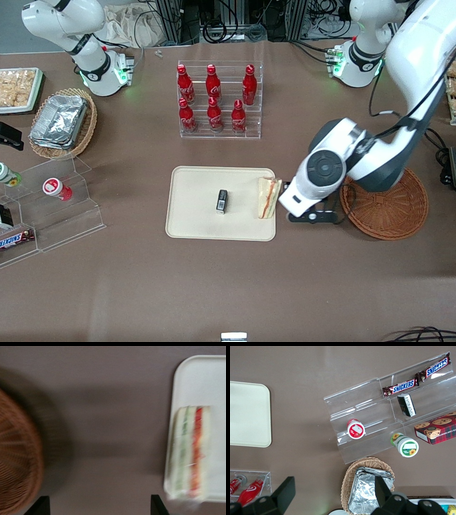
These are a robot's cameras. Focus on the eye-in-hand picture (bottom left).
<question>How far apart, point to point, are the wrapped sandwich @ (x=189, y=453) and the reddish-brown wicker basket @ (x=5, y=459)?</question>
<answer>I get 35.2 cm.</answer>
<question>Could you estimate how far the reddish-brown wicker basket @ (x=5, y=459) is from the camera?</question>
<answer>Maybe 36.2 cm.</answer>
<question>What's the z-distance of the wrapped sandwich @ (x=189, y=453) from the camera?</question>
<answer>Approximately 28.1 cm.</answer>
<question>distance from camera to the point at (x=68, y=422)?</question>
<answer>Roughly 33.1 cm from the viewpoint.</answer>
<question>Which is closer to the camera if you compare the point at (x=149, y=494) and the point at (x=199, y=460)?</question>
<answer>The point at (x=199, y=460) sits closer.</answer>
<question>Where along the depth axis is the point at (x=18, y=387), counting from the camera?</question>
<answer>32.2 cm or so.</answer>
